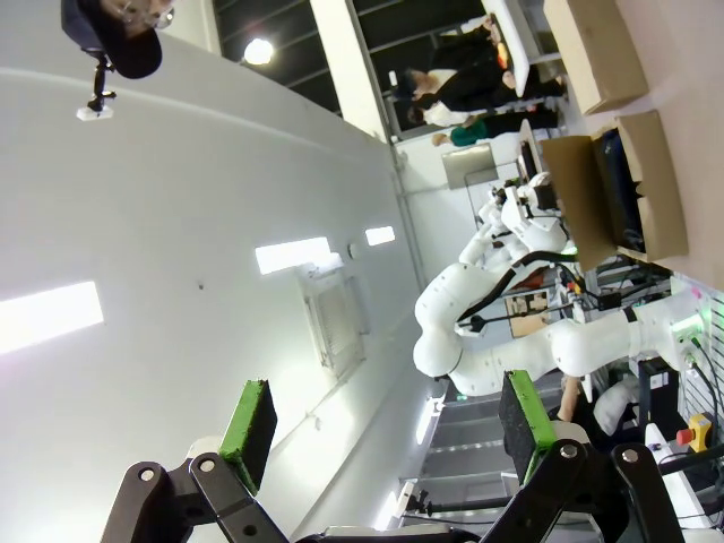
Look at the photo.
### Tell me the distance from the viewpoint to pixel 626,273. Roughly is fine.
240cm

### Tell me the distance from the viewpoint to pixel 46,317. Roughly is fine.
121cm

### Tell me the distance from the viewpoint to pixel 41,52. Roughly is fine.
125cm

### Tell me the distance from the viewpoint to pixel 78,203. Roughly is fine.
144cm

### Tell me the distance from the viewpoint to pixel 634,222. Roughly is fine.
58cm

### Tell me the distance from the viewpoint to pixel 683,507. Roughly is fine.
64cm

